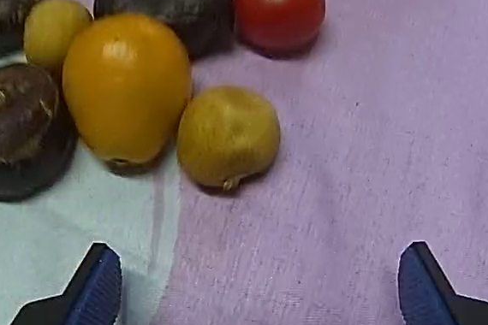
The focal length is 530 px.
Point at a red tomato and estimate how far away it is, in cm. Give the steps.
Position in the image: (280, 3)
Edges: (235, 9), (324, 9)
Size in the image = 324 - 235 = 89 px
Real size ≈ 3.0 cm
Depth = focal length * real size / size in the image = 530 * 3.0 / 89 = 17.9 cm
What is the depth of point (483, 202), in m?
0.151
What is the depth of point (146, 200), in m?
0.145
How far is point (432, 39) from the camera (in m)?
0.193
